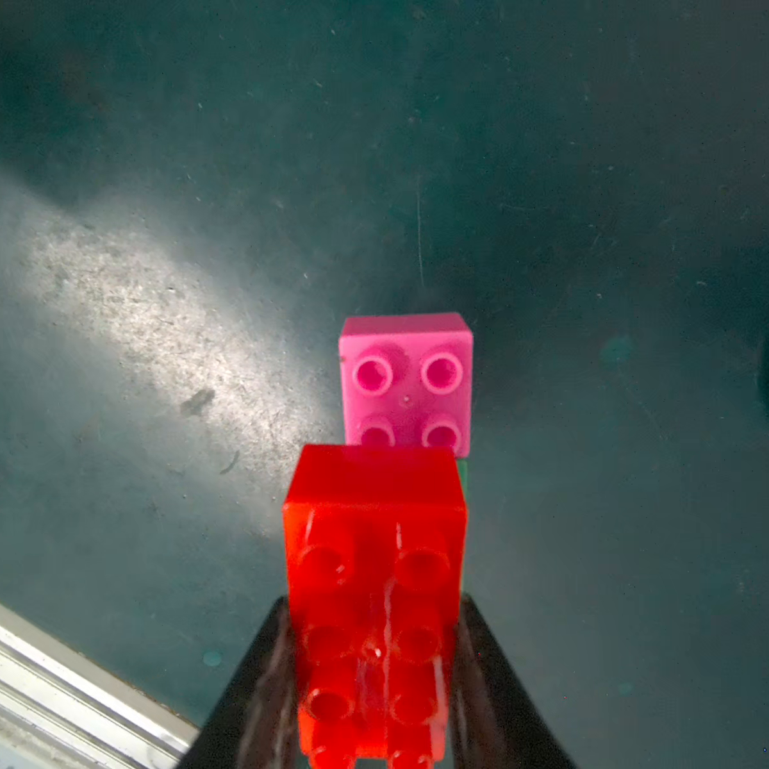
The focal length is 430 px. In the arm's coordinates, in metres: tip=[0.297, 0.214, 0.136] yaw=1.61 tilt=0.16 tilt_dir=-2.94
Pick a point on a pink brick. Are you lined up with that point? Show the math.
Pink brick: pixel (405, 380)
Going straight down, the gripper lands at: (358, 625)
Error right in the picture ≈ 0.011 m
Error up in the picture ≈ 0.045 m
Picture right, in the arm's axes = (cos(yaw), sin(yaw)) = (cos(1.61), sin(1.61)) = (-0.039, 0.999)
Picture up, in the arm's axes = (-sin(yaw), cos(yaw)) = (-0.999, -0.039)
Move = error right * picture right + error up * picture up = 0.011 * (-0.039, 0.999) + 0.045 * (-0.999, -0.039) = (-0.045, 0.009) m
Target = tip + move = (0.297, 0.214) + (-0.045, 0.009) = (0.252, 0.223) m
Length of the move = sqrt((-0.045)^2 + 0.009^2) = 0.046 m
Lined up (within 0.02 m)? 0.046 >= 0.02, so no
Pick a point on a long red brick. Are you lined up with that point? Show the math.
Long red brick: pixel (373, 507)
Going straight down, the gripper lands at: (358, 625)
Error right in the picture ≈ 0.002 m
Error up in the picture ≈ 0.035 m
Picture right, in the arm's axes = (cos(yaw), sin(yaw)) = (cos(1.61), sin(1.61)) = (-0.039, 0.999)
Picture up, in the arm's axes = (-sin(yaw), cos(yaw)) = (-0.999, -0.039)
Move = error right * picture right + error up * picture up = 0.002 * (-0.039, 0.999) + 0.035 * (-0.999, -0.039) = (-0.035, 0.001) m
Target = tip + move = (0.297, 0.214) + (-0.035, 0.001) = (0.262, 0.215) m
Length of the move = sqrt((-0.035)^2 + 0.001^2) = 0.035 m
Lined up (within 0.02 m)? 0.035 >= 0.02, so no
